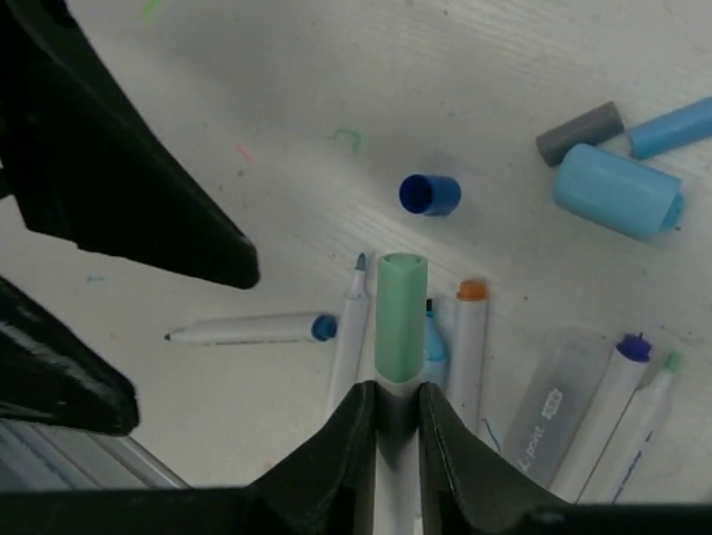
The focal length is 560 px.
Okay, point (14, 240) versus point (48, 72): which one's closer to the camera?
Answer:
Point (48, 72)
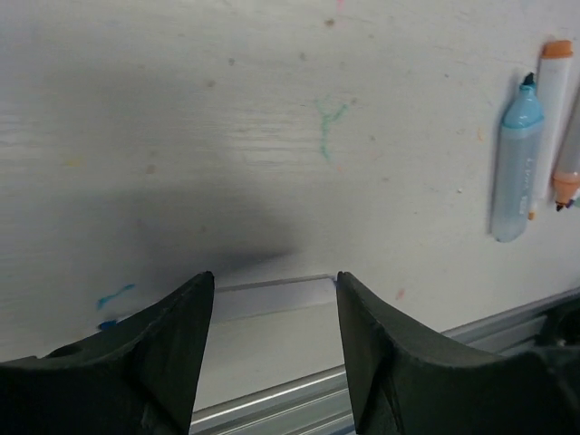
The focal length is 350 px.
Okay, point (265, 58) versus point (219, 295): which one's closer to the camera?
Answer:
Point (265, 58)
